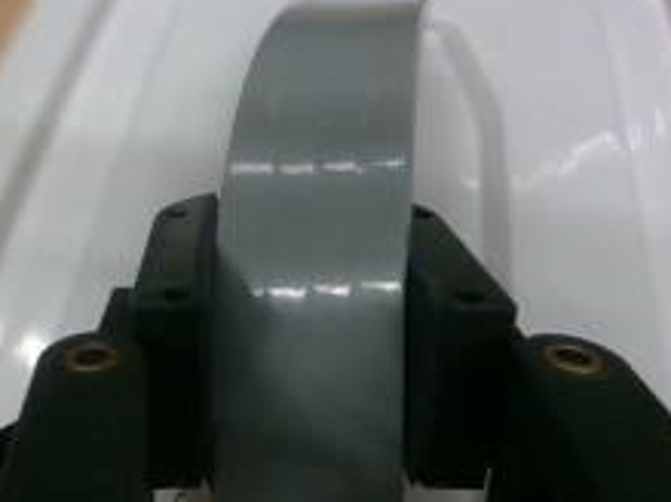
Estimate how far from the lens the white lid at x=651, y=163 is.
a. 6.6in
b. 2.3in
c. 4.6in
d. 3.3in
a

Estimate how far from the lens the point at x=237, y=179 is.
a. 1.2in
b. 2.1in
c. 3.6in
d. 0.7in
c

Estimate how far from the lens the point at x=669, y=228 is.
a. 11.2in
b. 6.3in
c. 20.0in
d. 35.7in
b

Estimate how far from the lens the grey tape roll at x=329, y=209 is.
a. 1.8in
b. 3.5in
b

Estimate how far from the lens the point at x=151, y=26 is.
a. 10.5in
b. 16.7in
c. 6.6in
c

Estimate how far from the lens the point at x=139, y=102 is.
a. 12.0in
b. 3.2in
c. 6.2in
d. 23.3in
c

